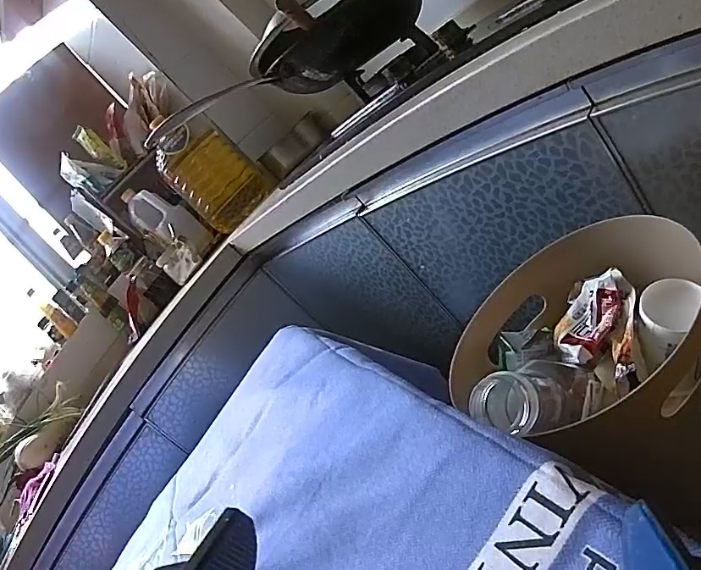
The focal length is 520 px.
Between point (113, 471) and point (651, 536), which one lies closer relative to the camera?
point (651, 536)

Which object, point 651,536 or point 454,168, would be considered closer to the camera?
point 651,536

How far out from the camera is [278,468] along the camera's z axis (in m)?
0.38

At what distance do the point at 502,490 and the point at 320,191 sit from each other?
547mm

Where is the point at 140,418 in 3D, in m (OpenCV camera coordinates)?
(-0.391, 0.226, 0.871)

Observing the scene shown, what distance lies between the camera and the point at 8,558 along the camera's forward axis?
0.70 metres

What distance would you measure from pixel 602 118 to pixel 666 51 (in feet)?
0.29

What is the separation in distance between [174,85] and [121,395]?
81.4 centimetres

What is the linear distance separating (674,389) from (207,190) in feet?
3.69

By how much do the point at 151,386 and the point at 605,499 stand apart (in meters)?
0.86

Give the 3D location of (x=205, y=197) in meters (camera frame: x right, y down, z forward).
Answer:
(-0.349, -0.214, 1.201)

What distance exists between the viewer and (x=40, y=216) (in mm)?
1364

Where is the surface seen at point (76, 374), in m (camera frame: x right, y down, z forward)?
(-0.743, 0.206, 1.241)

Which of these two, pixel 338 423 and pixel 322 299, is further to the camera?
pixel 322 299

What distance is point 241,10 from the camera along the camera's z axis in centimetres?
118.0

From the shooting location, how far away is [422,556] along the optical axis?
235mm

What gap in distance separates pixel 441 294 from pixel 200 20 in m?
1.05

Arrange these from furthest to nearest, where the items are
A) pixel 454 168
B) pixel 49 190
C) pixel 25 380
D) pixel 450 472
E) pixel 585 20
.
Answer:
pixel 49 190
pixel 25 380
pixel 454 168
pixel 585 20
pixel 450 472

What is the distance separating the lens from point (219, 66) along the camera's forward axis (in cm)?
129.8

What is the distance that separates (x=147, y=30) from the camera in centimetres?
121.3

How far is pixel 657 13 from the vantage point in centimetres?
28.2

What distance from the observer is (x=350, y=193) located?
0.69 meters

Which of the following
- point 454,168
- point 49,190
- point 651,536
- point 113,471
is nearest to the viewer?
point 651,536
